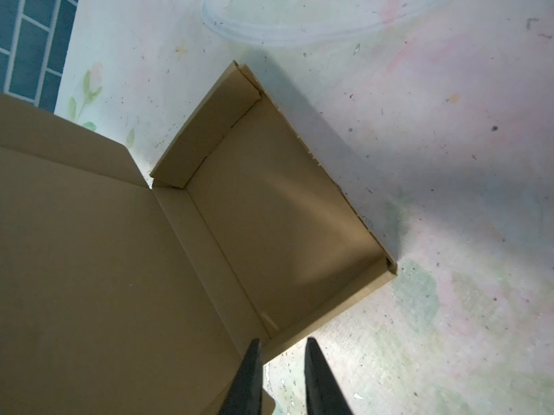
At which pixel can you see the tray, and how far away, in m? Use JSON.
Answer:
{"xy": [284, 222], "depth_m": 0.225}

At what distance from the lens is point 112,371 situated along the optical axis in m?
0.12

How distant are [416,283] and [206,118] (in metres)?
0.23

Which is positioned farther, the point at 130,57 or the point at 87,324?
the point at 130,57

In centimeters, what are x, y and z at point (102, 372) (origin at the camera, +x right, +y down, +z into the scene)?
(-8.6, 7.6, 11.3)

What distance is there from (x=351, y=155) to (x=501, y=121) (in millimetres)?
99

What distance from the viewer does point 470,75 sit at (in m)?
0.17

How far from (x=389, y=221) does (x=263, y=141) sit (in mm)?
137

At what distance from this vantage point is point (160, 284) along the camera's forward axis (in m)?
0.18

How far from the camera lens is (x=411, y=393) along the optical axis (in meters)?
0.17

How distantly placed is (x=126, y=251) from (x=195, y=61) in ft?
0.75

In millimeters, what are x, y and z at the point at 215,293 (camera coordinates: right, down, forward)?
(-57, 76, 217)

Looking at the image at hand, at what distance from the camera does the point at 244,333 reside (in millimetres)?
211

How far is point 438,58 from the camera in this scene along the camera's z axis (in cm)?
17.6

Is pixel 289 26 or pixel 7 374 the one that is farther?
pixel 289 26

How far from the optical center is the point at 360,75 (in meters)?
0.20

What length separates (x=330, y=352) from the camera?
203 mm

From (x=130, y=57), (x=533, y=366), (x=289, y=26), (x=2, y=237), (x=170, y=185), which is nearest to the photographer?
(x=2, y=237)
